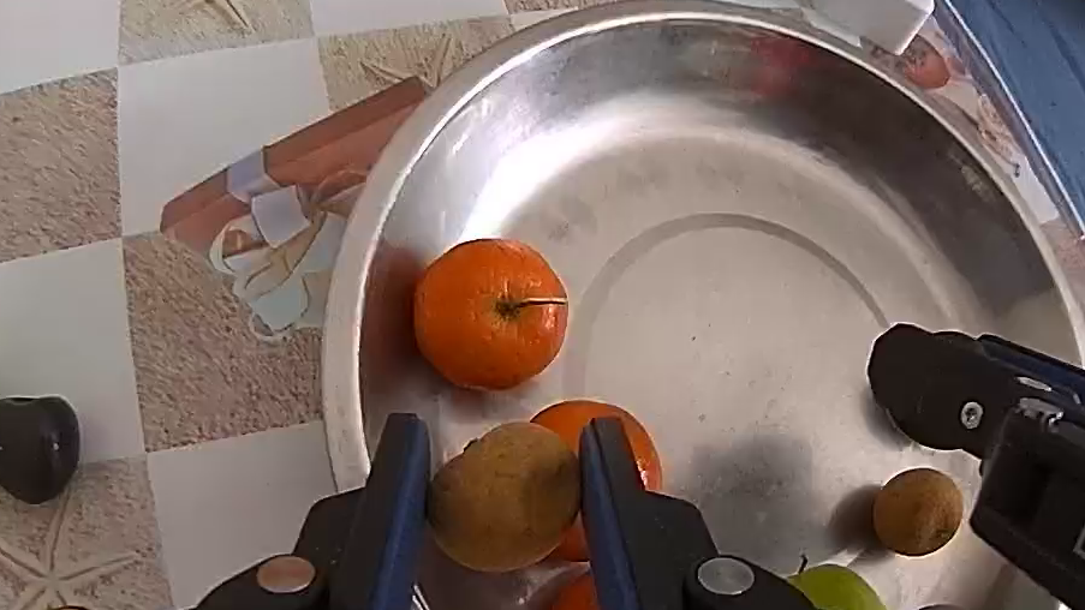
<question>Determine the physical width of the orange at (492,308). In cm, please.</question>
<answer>3.6 cm</answer>
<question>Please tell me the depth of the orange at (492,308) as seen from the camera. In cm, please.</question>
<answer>16.8 cm</answer>
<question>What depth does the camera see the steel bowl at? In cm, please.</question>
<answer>23.0 cm</answer>
